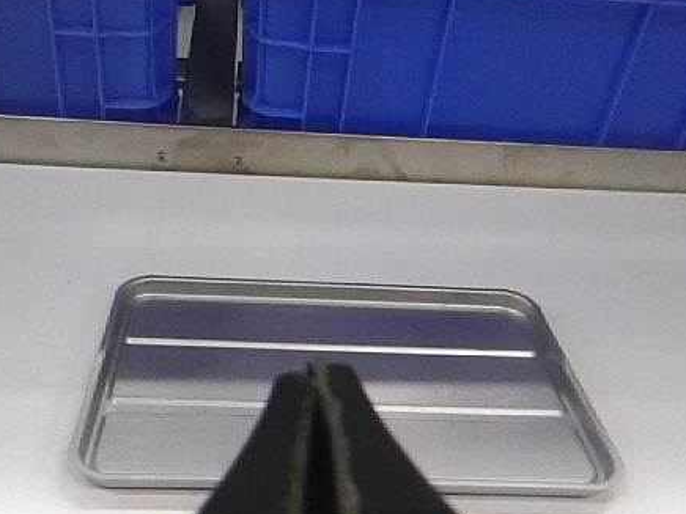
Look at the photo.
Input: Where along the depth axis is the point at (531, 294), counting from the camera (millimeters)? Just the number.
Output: 482
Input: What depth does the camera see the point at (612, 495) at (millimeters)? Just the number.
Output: 353
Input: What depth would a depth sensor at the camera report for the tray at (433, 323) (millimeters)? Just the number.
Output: 442
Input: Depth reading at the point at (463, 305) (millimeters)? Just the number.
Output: 459
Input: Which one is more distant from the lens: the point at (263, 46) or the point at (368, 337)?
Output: point at (263, 46)
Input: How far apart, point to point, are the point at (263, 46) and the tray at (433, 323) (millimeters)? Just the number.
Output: 232
